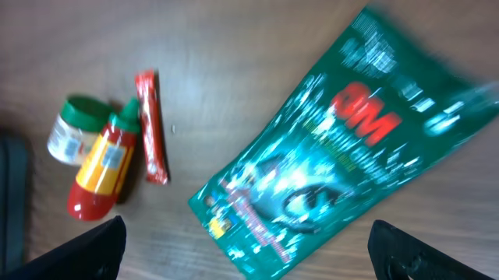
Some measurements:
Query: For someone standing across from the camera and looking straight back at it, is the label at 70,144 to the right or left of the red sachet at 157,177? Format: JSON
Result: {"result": "right"}
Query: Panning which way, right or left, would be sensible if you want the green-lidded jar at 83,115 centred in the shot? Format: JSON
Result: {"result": "left"}
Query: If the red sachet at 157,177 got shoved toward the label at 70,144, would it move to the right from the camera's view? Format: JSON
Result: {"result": "no"}
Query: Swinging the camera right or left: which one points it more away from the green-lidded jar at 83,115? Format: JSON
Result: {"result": "right"}
